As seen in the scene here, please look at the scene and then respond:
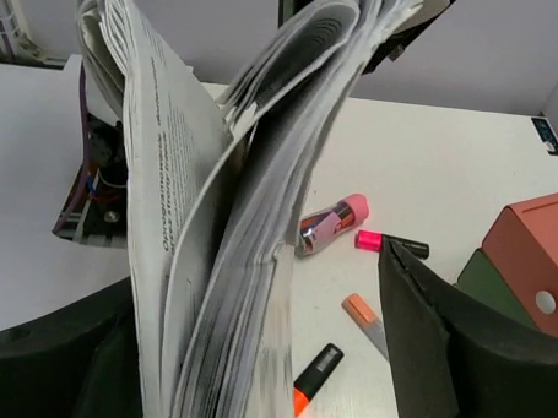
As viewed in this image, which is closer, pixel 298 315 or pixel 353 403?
pixel 353 403

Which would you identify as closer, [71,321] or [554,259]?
[71,321]

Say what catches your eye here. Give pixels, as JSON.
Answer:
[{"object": "booklet", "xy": [215, 264]}]

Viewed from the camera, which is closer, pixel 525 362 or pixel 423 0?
pixel 525 362

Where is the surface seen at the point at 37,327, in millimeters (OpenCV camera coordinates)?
(-41, 20, 84)

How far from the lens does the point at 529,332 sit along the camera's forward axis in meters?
0.078

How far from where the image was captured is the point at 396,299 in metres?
0.118

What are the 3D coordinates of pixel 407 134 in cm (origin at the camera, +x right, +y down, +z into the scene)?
(23.7, -13.7, 86.4)

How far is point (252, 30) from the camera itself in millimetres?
865

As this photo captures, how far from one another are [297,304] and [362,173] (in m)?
0.270

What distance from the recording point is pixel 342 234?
700 mm

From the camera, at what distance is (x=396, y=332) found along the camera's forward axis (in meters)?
0.117

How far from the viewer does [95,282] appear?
61.2 cm

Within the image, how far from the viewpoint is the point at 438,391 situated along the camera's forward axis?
0.265 ft

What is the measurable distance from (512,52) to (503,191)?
29.6cm

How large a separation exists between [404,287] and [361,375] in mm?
498

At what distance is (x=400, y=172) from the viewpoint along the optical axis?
2.615 feet

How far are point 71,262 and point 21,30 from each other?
0.486 m
